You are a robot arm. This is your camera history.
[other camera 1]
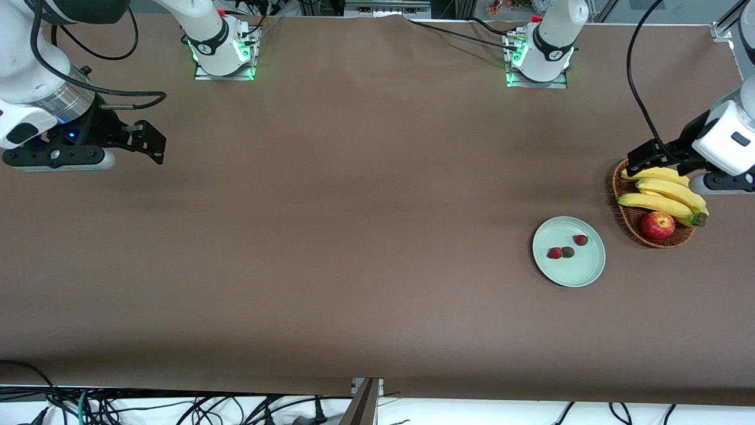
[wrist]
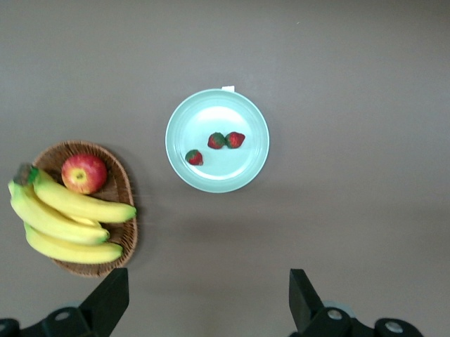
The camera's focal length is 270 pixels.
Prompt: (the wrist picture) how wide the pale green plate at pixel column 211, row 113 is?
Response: Looks like 7.8 inches.

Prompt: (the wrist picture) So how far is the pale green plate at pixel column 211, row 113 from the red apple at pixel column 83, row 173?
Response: The distance is about 10.2 inches.

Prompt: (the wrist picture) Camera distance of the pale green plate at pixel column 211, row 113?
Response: The pale green plate at pixel column 211, row 113 sits about 20.8 inches away.

